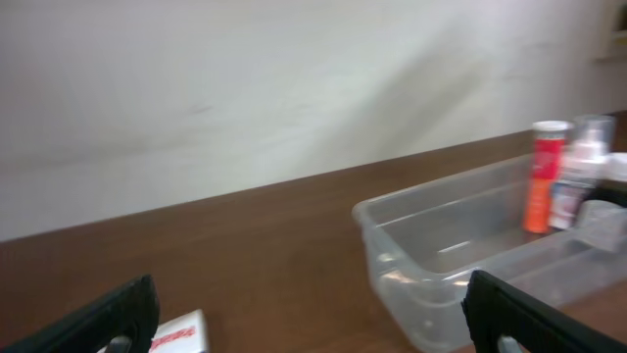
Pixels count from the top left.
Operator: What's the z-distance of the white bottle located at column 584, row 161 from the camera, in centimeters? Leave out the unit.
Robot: 35.9
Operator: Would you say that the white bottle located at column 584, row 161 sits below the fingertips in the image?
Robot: no
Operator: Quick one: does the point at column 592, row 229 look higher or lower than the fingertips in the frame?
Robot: higher
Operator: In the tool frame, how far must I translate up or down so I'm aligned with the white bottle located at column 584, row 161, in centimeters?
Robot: 6.9 down
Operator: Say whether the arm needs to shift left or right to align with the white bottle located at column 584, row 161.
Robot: right
